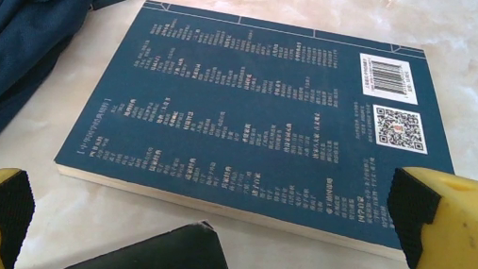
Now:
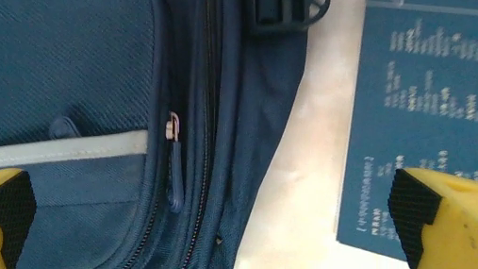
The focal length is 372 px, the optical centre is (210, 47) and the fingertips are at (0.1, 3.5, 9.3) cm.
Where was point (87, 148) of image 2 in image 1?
out of view
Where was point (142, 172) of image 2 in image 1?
out of view
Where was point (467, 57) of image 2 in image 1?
[202, 42]
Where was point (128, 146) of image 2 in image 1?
out of view
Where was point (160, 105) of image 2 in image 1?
out of view
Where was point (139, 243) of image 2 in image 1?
out of view
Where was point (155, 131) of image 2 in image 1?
out of view
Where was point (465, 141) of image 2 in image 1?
[187, 91]
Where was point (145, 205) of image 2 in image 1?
out of view
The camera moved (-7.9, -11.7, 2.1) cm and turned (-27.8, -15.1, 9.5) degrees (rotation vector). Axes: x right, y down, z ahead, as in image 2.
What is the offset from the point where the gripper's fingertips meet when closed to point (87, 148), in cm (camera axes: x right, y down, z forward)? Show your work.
Same point in image 1: out of view, so can't triangulate
Depth: about 16.5 cm
Right of the camera = (x - centre x) * depth / focal length = (87 - 210) * 16.5 / 372 = -5.5 cm
Down from the camera = (y - centre y) * depth / focal length = (148 - 47) * 16.5 / 372 = 4.5 cm
From the fingertips = (right, down, depth) - fingertips = (-5.5, 4.5, 16.5) - (0.1, 3.5, 9.3) = (-5.6, 1.0, 7.2) cm
Would the fingertips close on that exact spot? no
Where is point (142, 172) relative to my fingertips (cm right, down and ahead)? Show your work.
Same point in image 1: out of view, so can't triangulate
Depth: about 15.6 cm
Right of the camera = (x - centre x) * depth / focal length = (142 - 210) * 15.6 / 372 = -2.9 cm
Down from the camera = (y - centre y) * depth / focal length = (172 - 47) * 15.6 / 372 = 5.2 cm
From the fingertips = (right, down, depth) - fingertips = (-2.9, 5.2, 15.6) - (0.1, 3.5, 9.3) = (-3.0, 1.7, 6.3) cm
Would the fingertips close on that exact spot? no
